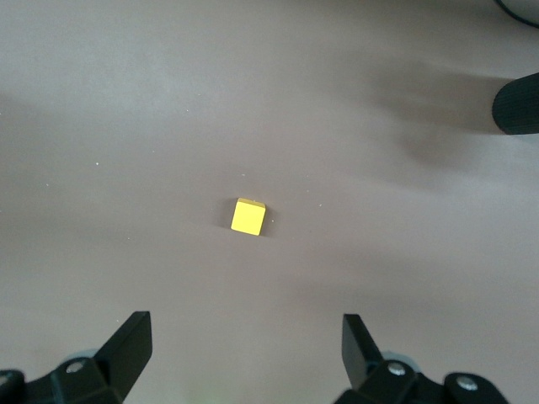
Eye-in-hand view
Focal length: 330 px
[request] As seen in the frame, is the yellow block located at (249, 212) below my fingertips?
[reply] No.
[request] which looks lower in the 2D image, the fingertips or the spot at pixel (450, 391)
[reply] The spot at pixel (450, 391).
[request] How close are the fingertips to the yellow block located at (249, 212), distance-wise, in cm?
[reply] About 39.3 cm.
